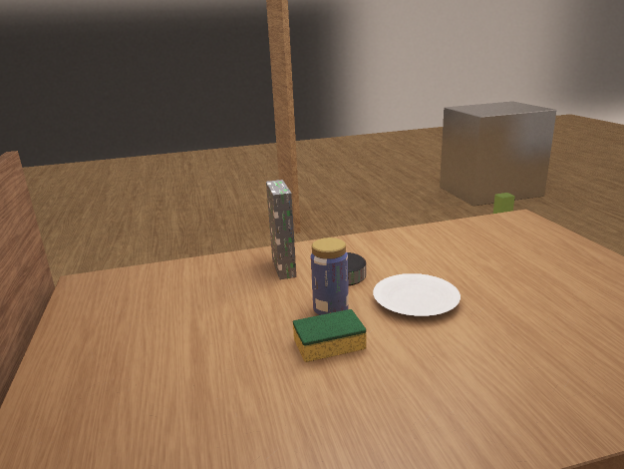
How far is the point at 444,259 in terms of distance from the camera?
1.023 metres

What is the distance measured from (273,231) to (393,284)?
9.88 inches

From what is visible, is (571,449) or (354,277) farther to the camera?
(354,277)

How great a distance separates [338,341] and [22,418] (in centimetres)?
43.1

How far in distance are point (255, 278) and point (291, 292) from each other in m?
0.096

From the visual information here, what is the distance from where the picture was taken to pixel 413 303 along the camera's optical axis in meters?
0.860

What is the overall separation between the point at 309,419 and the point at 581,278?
607 mm

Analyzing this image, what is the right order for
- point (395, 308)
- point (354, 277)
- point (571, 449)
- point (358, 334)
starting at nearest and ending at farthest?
point (571, 449)
point (358, 334)
point (395, 308)
point (354, 277)

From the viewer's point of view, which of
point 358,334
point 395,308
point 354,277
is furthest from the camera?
point 354,277

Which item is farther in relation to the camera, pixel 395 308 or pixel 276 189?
pixel 276 189

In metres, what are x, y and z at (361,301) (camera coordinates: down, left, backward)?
(0.120, -0.088, -0.882)

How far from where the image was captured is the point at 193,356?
0.753m

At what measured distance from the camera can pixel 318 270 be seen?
80.3 centimetres

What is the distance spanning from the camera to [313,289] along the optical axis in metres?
0.831

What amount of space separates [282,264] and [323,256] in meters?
0.188

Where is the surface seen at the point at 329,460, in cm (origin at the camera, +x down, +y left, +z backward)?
(25.5, -2.0, -56.2)

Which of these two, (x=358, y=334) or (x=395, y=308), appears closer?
(x=358, y=334)

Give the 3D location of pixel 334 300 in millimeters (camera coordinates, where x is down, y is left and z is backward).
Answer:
(109, -37, -818)

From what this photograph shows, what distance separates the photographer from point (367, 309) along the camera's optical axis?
85.6 cm

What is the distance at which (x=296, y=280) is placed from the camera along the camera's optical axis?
0.966 m

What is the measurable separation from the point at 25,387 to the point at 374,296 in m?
0.549

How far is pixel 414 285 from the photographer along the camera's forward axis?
36.07 inches

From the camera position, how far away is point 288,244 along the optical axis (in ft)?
3.114
